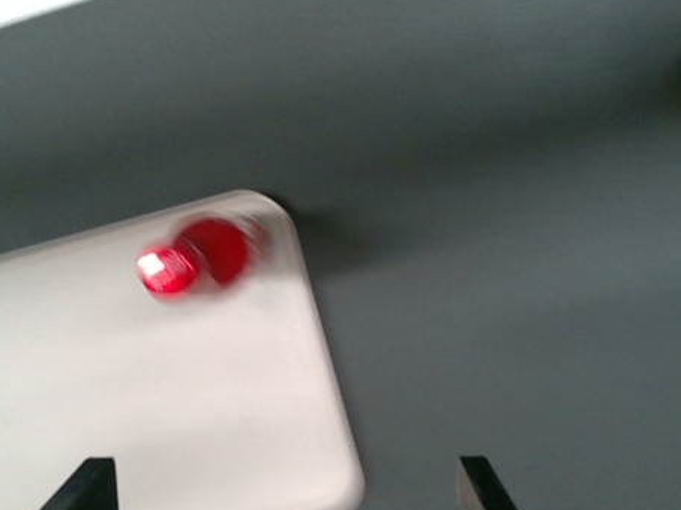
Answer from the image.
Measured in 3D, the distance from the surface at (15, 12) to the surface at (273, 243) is 27cm.
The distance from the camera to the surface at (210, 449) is 46cm.
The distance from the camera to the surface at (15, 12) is 44cm.
